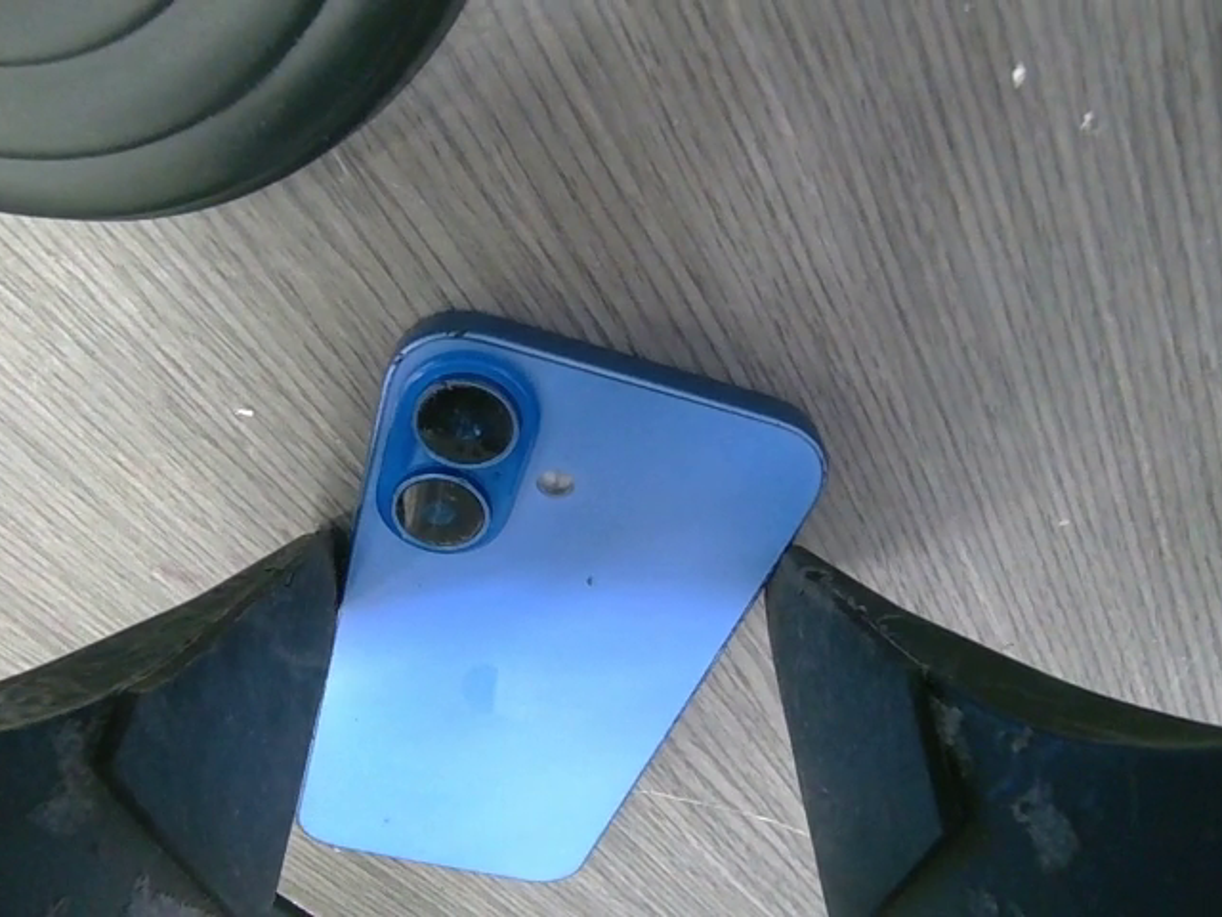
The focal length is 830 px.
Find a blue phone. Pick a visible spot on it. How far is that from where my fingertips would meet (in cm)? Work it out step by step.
Where the fingertips would meet: pixel (550, 555), depth: about 14.9 cm
Blue phone: pixel (589, 491), depth: about 13.2 cm
Ahead = object depth - fingertip depth = 13.2 - 14.9 = -1.7 cm
Right of the fingertips: about 0.6 cm
Down from the fingertips: about -1.2 cm
Straight-line distance = sqrt(ahead^2 + right^2 + down^2) = sqrt((-1.7)^2 + 0.6^2 + (-1.2)^2) = 2.2 cm
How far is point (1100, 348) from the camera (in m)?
0.124
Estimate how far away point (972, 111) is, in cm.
10.4
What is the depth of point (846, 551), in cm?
14.9
